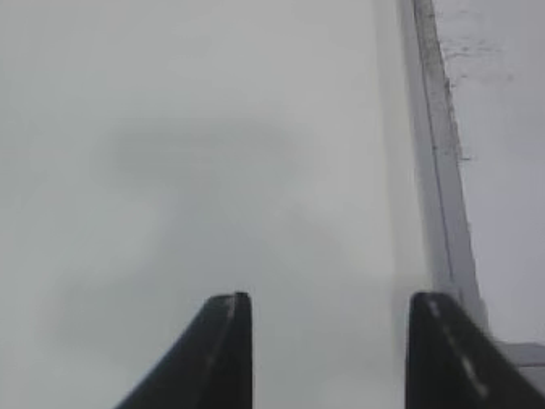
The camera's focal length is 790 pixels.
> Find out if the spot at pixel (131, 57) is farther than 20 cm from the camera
yes
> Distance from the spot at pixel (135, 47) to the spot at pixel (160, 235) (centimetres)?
It comes to 13.3 cm.
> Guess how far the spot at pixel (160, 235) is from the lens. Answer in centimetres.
About 38.4 cm.
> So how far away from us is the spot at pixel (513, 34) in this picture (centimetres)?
Roughly 41.9 cm from the viewpoint.
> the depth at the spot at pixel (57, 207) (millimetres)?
401 mm, roughly.
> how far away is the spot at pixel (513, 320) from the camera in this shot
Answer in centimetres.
About 32.9 cm from the camera.
